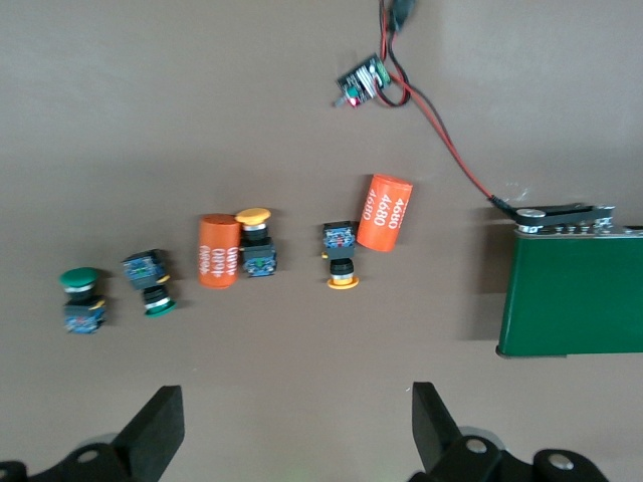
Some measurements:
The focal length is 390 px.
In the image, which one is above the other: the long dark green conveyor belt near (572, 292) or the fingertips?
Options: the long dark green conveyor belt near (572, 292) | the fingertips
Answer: the long dark green conveyor belt near (572, 292)
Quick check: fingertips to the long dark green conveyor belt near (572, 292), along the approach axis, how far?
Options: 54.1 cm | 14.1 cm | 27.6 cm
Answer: 27.6 cm
